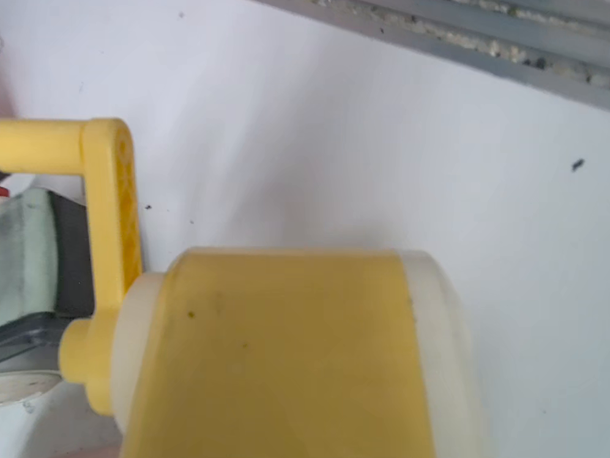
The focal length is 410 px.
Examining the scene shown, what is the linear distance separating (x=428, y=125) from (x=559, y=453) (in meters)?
0.113

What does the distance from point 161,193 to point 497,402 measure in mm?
166

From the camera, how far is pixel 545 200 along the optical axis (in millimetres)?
143

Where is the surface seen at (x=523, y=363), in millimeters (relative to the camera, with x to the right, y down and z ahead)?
(70, 41, 131)

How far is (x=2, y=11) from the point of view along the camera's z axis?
0.301 metres

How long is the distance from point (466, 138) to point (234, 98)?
10.9 cm

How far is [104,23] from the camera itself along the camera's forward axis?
25.5 cm

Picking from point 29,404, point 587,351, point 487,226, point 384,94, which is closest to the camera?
point 587,351

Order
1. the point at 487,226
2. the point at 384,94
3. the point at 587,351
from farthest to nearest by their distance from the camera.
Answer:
the point at 384,94
the point at 487,226
the point at 587,351

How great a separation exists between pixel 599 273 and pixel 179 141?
0.183 meters

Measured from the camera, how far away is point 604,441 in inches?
4.67

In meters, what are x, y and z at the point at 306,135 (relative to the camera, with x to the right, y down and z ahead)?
(0.001, -0.038, 0.184)

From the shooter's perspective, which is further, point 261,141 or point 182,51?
point 182,51

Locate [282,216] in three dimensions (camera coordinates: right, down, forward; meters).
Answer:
(-0.010, -0.005, 0.177)

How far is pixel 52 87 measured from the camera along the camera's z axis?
10.12 inches

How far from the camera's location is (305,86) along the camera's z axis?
0.191 metres

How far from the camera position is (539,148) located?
14.8cm

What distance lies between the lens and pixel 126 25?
0.247 m

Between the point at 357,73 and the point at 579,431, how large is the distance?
0.147 m

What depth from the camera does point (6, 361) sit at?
14.2 centimetres

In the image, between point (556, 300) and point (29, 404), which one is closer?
point (556, 300)

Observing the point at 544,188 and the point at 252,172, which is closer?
the point at 544,188

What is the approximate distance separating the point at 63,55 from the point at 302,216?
199 mm
